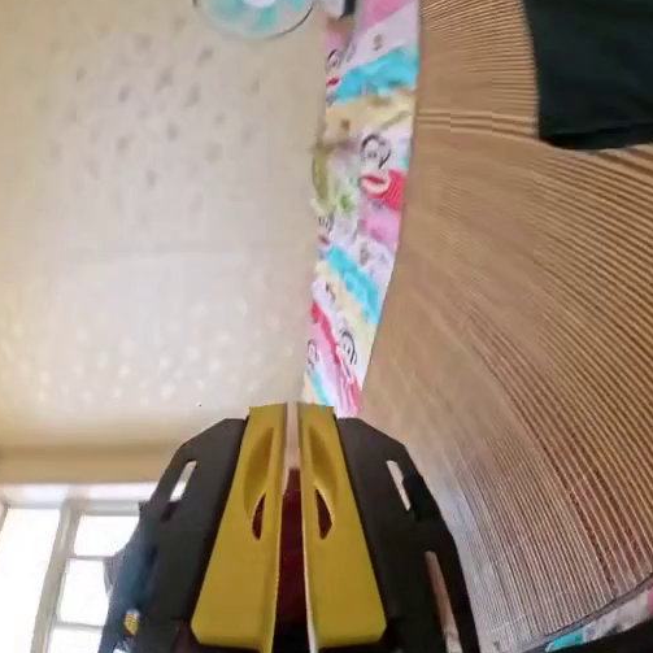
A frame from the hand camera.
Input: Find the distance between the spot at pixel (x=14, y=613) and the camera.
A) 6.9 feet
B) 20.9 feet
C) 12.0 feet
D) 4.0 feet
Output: D) 4.0 feet
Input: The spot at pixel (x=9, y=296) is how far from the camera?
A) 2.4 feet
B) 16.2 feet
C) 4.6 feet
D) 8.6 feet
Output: C) 4.6 feet
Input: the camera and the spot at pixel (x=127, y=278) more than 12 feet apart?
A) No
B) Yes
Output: A) No
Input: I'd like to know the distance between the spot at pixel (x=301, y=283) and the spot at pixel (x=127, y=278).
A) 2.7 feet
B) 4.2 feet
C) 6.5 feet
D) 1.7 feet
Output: A) 2.7 feet
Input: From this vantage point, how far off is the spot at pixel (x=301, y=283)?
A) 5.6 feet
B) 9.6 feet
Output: A) 5.6 feet
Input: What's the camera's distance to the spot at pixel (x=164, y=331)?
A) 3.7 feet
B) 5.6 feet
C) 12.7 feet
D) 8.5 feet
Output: B) 5.6 feet
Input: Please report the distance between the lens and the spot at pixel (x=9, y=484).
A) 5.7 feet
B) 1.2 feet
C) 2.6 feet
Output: A) 5.7 feet
